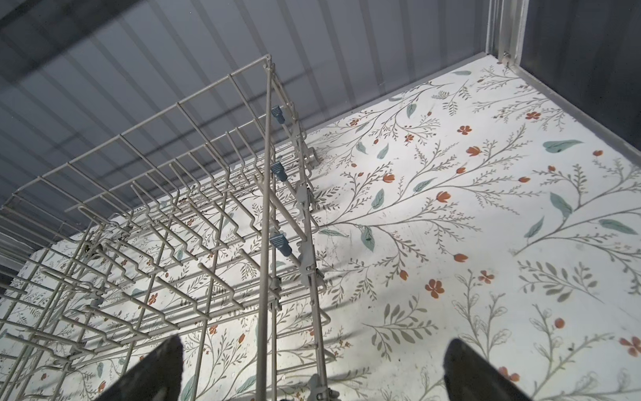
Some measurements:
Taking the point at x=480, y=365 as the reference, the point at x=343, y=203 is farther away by 29 centimetres.
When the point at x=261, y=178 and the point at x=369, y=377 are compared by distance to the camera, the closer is the point at x=369, y=377.
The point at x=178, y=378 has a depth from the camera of 8 centimetres.
